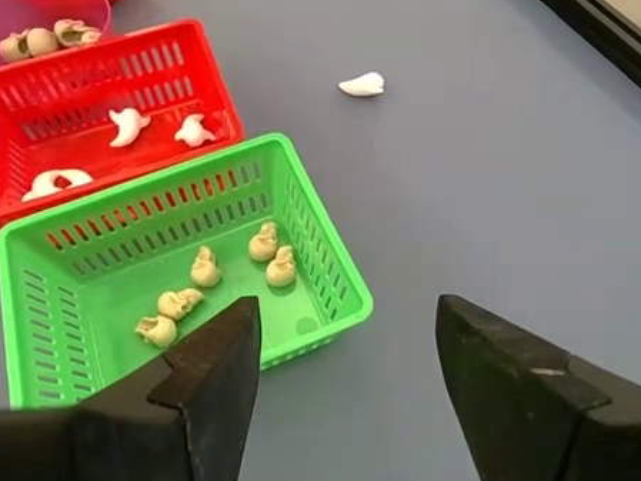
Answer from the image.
depth from camera for the green basket at <93, 256> around 25.1 cm
Check whether the pink bowl at <0, 12> sits less than 20 cm away from the jaw tips. nope
do i go right to grab the green basket at <93, 256>? nope
